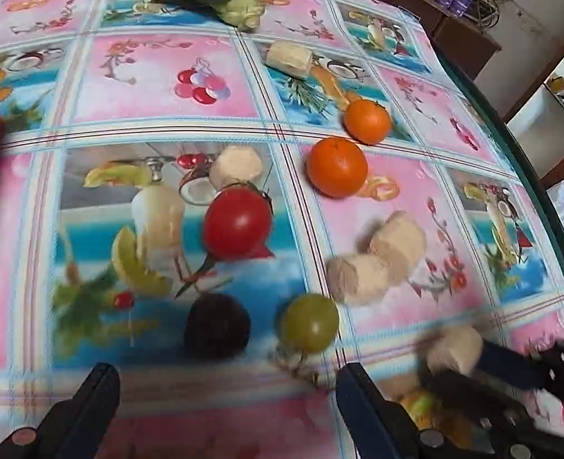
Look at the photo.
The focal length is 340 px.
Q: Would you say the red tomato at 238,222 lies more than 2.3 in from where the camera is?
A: Yes.
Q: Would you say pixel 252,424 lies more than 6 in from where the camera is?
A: No.
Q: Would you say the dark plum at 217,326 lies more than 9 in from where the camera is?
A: No.
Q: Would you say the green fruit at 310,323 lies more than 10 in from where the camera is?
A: No.
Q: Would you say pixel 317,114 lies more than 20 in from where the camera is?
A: No.
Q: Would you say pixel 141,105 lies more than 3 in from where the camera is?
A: Yes.
